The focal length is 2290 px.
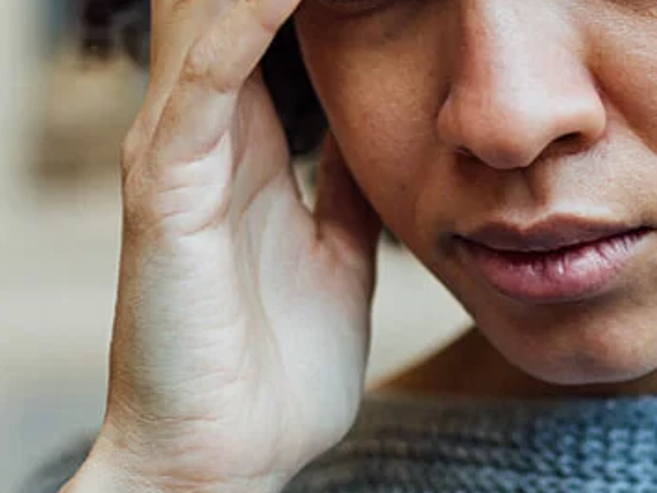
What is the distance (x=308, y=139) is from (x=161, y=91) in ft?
0.82

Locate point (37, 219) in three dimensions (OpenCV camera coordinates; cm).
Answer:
(-33, -3, 265)

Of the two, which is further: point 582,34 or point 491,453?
point 491,453

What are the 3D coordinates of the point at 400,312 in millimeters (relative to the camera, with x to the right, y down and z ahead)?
(71, 64, 2232)

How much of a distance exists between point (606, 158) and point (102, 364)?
6.02 feet

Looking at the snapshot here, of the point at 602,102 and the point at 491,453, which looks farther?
the point at 491,453

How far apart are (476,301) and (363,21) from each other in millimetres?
106

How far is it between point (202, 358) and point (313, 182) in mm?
178

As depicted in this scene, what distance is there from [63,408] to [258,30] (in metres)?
1.88

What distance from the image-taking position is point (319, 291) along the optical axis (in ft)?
2.99

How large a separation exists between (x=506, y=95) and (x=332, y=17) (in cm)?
10

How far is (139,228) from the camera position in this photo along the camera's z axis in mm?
825

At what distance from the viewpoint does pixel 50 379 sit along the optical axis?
2.63 metres

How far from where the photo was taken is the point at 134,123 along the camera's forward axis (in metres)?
0.83

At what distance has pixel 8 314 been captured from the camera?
2.67 metres

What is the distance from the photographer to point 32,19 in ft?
8.74

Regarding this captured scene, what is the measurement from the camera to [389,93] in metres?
0.79

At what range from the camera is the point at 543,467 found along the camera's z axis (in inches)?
36.6

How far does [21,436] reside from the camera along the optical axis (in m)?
2.67

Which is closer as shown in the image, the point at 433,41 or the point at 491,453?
the point at 433,41

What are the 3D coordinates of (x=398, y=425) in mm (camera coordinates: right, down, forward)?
(30, 77, 984)
